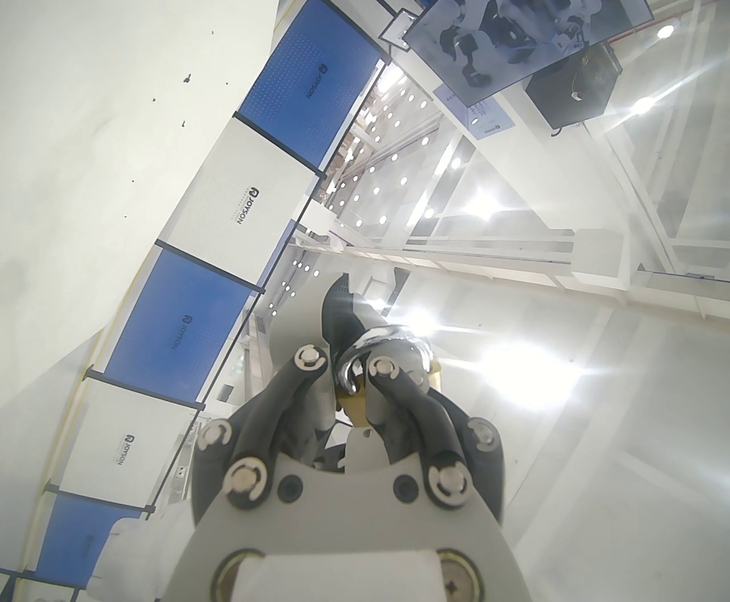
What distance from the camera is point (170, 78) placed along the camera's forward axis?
9.48 inches

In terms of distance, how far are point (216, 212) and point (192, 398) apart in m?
2.05

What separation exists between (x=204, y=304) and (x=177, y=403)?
3.746ft

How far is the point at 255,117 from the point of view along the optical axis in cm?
268.2

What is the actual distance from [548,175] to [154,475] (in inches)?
238.32

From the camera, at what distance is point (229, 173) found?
271.1 cm

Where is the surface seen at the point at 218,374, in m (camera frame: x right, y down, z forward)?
(-1.554, 0.845, 3.079)

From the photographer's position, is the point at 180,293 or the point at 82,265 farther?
the point at 180,293

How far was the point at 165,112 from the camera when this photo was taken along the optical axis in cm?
27.0

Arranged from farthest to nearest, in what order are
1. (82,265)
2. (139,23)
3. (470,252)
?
(470,252)
(82,265)
(139,23)

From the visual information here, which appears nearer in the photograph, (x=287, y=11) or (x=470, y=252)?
(x=287, y=11)

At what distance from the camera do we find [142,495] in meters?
2.95

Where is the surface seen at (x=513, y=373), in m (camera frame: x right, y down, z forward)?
(3.076, 1.404, 5.176)

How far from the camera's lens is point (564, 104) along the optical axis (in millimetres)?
2633

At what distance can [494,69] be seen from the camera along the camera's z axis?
193.2 cm

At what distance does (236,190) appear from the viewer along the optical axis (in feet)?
9.05

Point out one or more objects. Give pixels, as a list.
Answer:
- chrome shackle (373, 336)

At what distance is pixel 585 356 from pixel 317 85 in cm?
566.1
